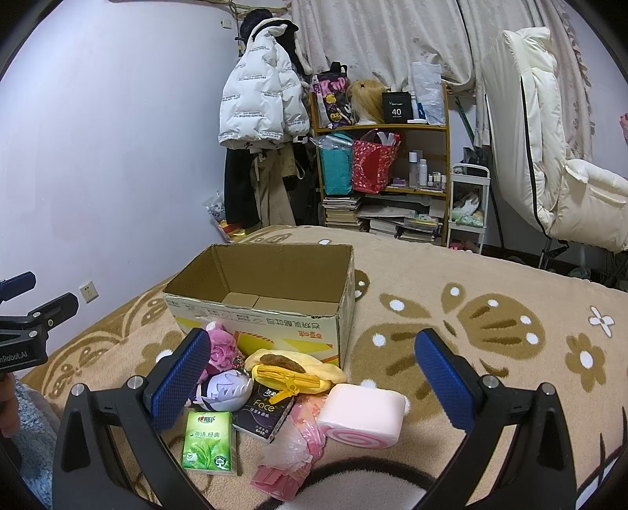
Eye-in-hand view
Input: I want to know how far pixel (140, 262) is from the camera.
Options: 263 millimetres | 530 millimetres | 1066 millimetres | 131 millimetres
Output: 1066 millimetres
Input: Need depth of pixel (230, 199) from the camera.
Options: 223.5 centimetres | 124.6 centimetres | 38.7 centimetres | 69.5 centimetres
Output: 124.6 centimetres
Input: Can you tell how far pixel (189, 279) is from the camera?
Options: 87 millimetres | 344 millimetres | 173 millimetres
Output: 344 millimetres
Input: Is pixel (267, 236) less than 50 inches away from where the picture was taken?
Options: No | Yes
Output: Yes
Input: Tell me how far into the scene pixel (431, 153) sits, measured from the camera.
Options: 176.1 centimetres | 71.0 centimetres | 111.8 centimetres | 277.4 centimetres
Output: 111.8 centimetres
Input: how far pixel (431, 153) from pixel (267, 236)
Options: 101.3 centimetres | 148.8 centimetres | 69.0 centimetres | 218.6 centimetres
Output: 101.3 centimetres
